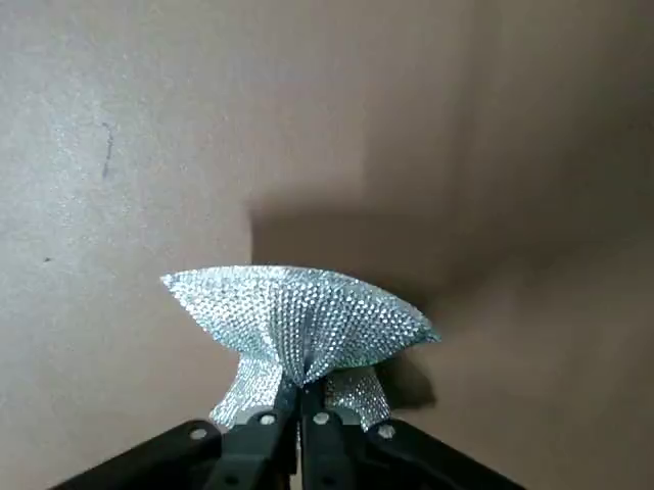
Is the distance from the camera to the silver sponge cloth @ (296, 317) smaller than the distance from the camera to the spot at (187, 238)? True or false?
true

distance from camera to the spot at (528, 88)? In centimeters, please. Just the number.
11.3

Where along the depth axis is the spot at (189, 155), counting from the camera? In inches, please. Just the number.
5.2

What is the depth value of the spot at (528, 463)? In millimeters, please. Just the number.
209

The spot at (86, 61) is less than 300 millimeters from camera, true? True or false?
true

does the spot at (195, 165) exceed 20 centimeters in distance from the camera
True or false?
false

